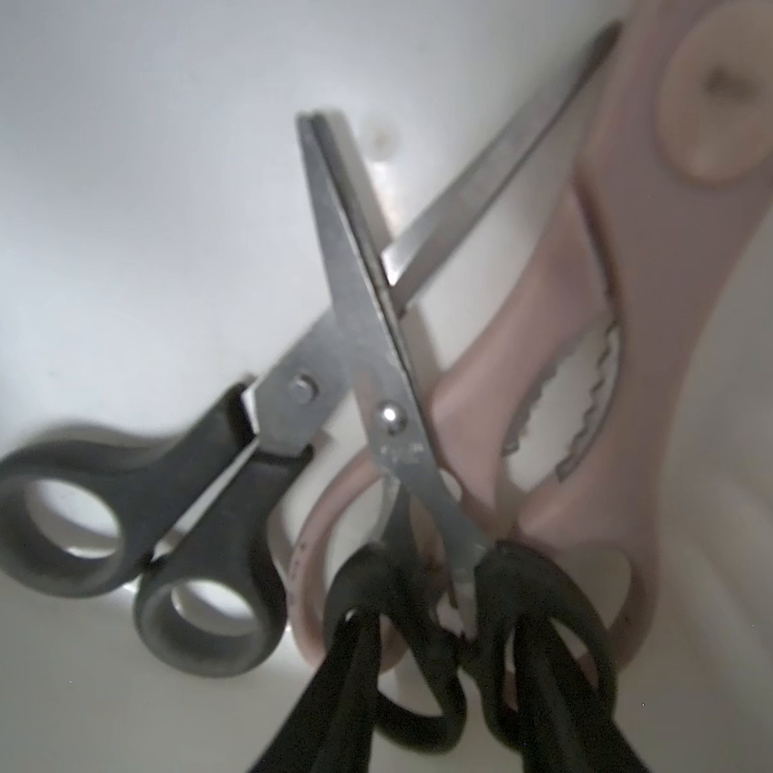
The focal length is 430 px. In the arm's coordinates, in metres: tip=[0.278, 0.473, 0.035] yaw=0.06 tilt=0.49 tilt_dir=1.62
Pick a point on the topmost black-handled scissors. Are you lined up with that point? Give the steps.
Topmost black-handled scissors: at (393, 428)
Going straight down, the gripper lands at: (449, 633)
Offset right in the picture ≈ -0.011 m
Offset up in the picture ≈ 0.043 m
Picture right, in the arm's axes = (cos(yaw), sin(yaw)) = (cos(0.06), sin(0.06)) = (0.998, 0.060)
Picture up, in the arm's axes = (-sin(yaw), cos(yaw)) = (-0.060, 0.998)
Move = offset right × picture right + offset up × picture up = -0.011 × (0.998, 0.060) + 0.043 × (-0.060, 0.998) = (-0.014, 0.042) m
New position = tip + move = (0.278, 0.473) + (-0.014, 0.042) = (0.264, 0.515) m
Length of the move = √((-0.014)² + 0.042²) = 0.044 m
Lined up (within 0.02 m)? 0.044 ≥ 0.02, so no
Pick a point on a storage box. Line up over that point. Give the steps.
Storage box: at (35, 167)
Going straight down, the gripper lands at: (449, 633)
Offset right in the picture ≈ -0.068 m
Offset up in the picture ≈ 0.083 m
Picture right, in the arm's axes = (cos(yaw), sin(yaw)) = (cos(0.06), sin(0.06)) = (0.998, 0.060)
Picture up, in the arm's axes = (-sin(yaw), cos(yaw)) = (-0.060, 0.998)
Move = offset right × picture right + offset up × picture up = -0.068 × (0.998, 0.060) + 0.083 × (-0.060, 0.998) = (-0.073, 0.079) m
New position = tip + move = (0.278, 0.473) + (-0.073, 0.079) = (0.205, 0.552) m
Length of the move = √((-0.073)² + 0.079²) = 0.108 m
Lined up to begin with (within 0.02 m)? 0.108 ≥ 0.02, so no
